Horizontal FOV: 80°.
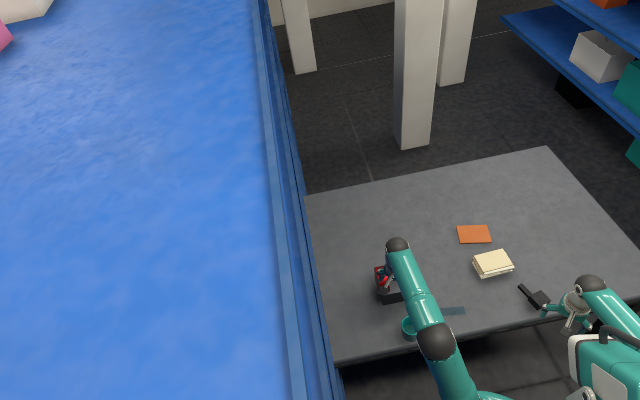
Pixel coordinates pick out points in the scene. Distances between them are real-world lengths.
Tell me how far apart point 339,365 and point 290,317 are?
45.46 inches

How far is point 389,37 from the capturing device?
4.732 m

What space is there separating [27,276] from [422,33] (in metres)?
2.619

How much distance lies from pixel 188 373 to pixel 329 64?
14.515 feet

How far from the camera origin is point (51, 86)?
100.2cm

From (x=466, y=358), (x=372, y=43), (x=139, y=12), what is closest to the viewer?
(x=139, y=12)

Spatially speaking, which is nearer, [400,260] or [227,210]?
[227,210]

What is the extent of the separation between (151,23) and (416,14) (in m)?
1.853

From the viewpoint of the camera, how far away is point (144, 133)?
2.639ft

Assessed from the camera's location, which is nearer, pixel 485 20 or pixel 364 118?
pixel 364 118

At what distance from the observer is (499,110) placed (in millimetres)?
3550

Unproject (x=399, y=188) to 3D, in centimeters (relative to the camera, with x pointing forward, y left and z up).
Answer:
(201.1, -41.7, 6.0)

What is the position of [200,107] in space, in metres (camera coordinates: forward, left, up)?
(0.842, 0.263, 0.203)

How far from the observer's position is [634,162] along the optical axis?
286.0 cm

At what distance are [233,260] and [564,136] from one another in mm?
3496

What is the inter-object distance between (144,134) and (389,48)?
4277 millimetres

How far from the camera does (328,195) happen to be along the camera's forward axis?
2.043 metres

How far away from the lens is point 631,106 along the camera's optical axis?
2.796 m

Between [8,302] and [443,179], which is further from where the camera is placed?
[443,179]

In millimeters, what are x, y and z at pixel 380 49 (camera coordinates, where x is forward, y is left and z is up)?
(4568, -722, 1795)

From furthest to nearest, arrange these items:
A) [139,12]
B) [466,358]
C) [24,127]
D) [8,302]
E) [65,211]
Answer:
[466,358] → [139,12] → [24,127] → [65,211] → [8,302]

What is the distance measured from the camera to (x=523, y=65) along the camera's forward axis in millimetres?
3972

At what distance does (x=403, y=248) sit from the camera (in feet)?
3.651
